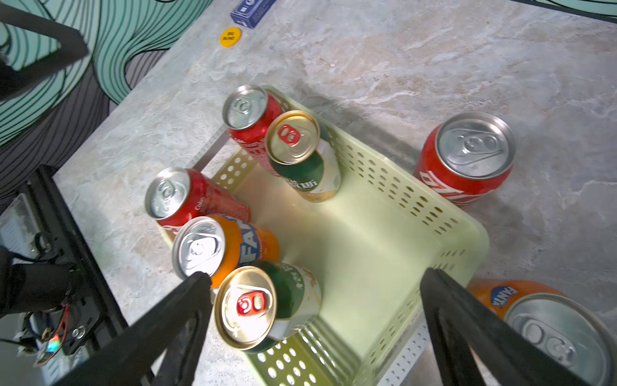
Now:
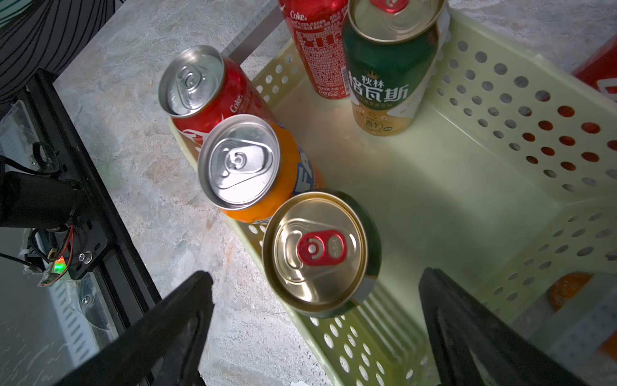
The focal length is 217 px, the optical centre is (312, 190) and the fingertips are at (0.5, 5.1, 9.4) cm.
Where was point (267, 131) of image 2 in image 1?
[217, 226]
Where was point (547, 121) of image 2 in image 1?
[406, 193]
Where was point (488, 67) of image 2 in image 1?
[366, 160]
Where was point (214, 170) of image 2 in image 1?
[183, 257]
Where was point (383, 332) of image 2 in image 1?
[329, 363]
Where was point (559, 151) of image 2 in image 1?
[421, 210]
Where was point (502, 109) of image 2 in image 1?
[384, 183]
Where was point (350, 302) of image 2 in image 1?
[269, 339]
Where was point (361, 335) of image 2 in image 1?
[310, 367]
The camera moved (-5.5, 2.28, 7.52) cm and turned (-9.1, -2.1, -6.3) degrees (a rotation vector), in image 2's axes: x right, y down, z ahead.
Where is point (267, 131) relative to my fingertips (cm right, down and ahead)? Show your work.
Match in image 1: (217, 226)
Lens distortion: small, but non-square pixels can throw off triangulation
Depth by eye ≈ 12.9 cm
Right of the camera ≈ -2.7 cm
Down from the camera ≈ -3.3 cm
Offset = (right, down, depth) − fingertips = (-2.7, -3.3, 12.9) − (0.5, 5.1, 9.4) = (-3.2, -8.4, 3.5) cm
Between the fingers? no
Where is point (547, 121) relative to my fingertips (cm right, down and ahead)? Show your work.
Match in image 1: (406, 193)
Lens distortion: small
With the camera's turn undone = (406, 193) rotated by (9.1, 2.1, 6.3) degrees = (417, 169)
Parallax in x = 417 − 547 = -130 px
Pixels from centre = 417 − 312 = 105 px
Depth = (focal length × move right − pixels from centre × move ahead) ÷ parallax = (217 × (-5.5) − 105 × 7.52) ÷ (-130) = (-1193.5 − 789.6) ÷ (-130) = -1983.1 ÷ (-130) = 15.3 cm
Right of the camera ≈ 16.6 cm
Down from the camera ≈ -4.5 cm
Offset = (right, down, depth) − fingertips = (16.6, -4.5, 15.3) − (0.5, 5.1, 9.4) = (16.1, -9.6, 5.9) cm
Between the fingers? no
